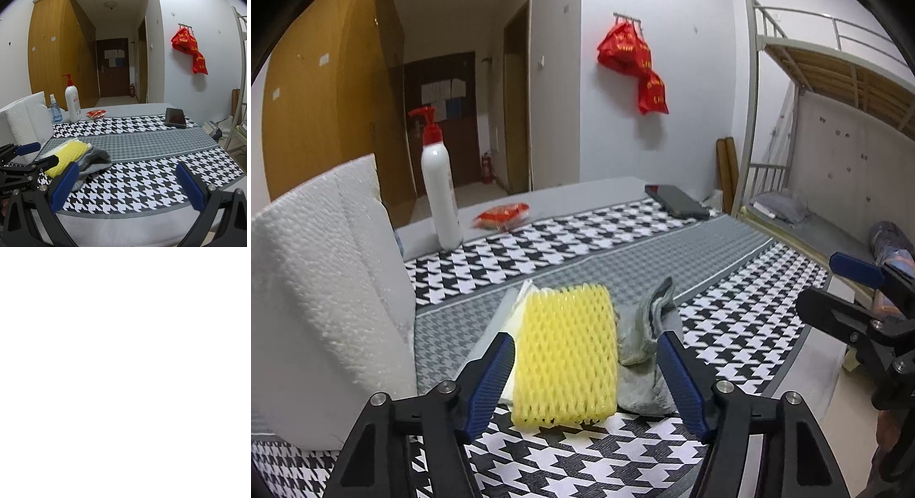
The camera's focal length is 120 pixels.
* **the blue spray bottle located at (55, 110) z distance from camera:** 0.459 metres
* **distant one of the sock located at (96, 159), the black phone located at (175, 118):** the black phone
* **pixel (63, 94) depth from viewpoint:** 1.375 metres
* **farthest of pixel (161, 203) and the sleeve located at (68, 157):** the sleeve located at (68, 157)
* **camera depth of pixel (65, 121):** 0.473 metres
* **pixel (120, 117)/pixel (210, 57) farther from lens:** pixel (210, 57)
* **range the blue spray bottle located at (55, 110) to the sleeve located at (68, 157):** 0.334 metres
